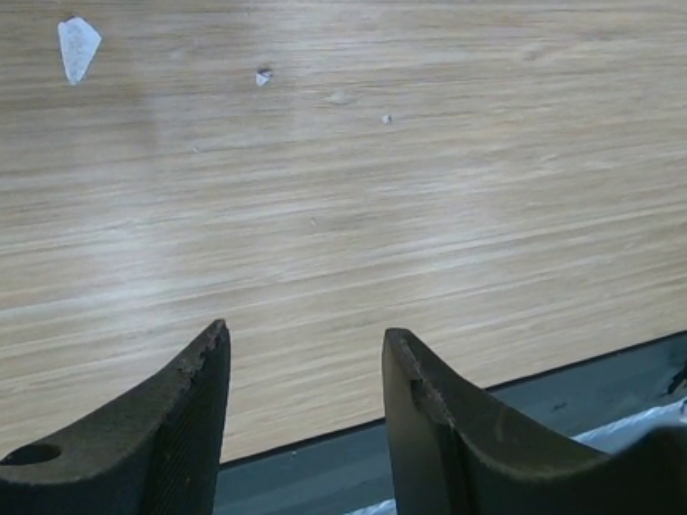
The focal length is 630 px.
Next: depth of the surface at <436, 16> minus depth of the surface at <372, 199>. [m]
Looks like -0.043 m.
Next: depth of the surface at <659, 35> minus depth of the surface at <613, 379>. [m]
Looks like -0.226 m.
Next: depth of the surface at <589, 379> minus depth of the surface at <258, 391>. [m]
Looks like 0.150 m.
